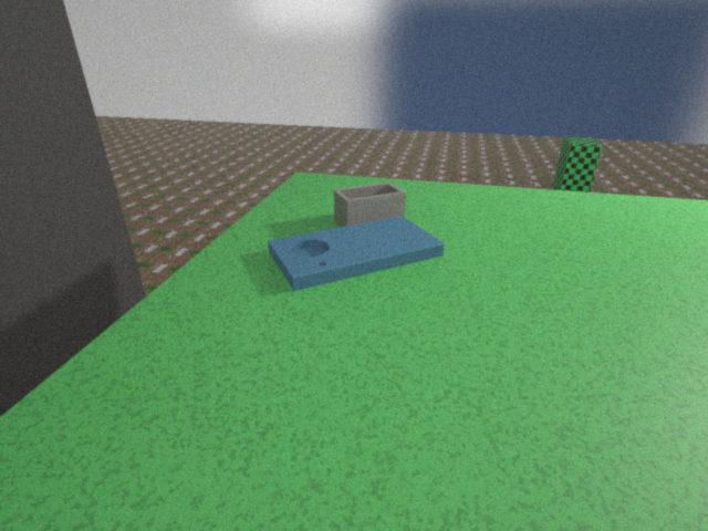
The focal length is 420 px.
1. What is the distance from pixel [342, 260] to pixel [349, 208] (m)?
0.09 m
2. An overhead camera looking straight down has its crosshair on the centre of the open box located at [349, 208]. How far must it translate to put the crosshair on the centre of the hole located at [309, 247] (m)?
0.11 m
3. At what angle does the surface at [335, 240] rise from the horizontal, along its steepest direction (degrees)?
0°
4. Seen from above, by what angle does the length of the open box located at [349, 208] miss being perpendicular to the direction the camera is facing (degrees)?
23°
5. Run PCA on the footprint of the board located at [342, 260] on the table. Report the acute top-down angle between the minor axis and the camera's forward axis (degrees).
25°
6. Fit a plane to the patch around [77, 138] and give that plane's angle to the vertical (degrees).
0°
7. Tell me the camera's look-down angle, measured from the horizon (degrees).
29°
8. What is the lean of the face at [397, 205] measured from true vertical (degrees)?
0°
